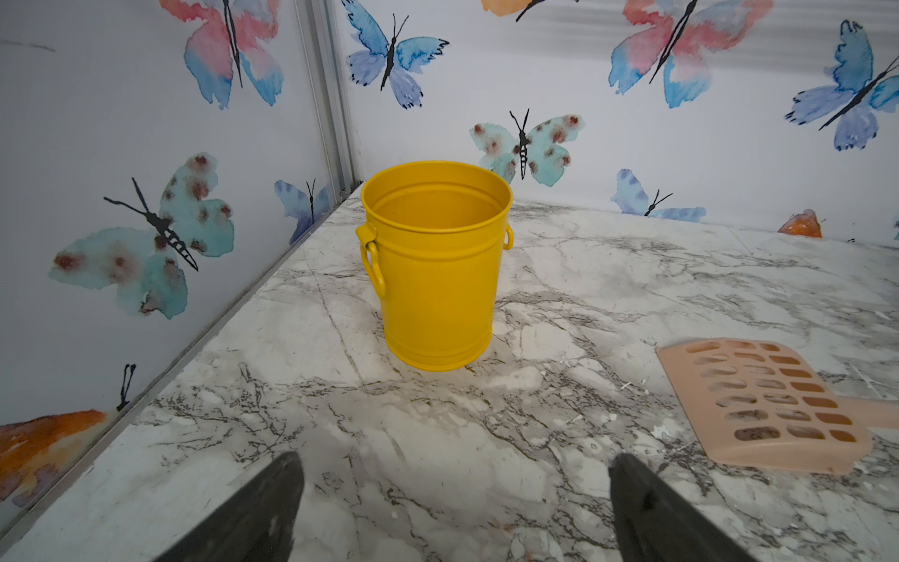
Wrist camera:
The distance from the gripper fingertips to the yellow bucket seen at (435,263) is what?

about 107 mm

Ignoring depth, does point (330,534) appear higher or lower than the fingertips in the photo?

lower

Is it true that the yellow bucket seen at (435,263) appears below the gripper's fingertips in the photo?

no

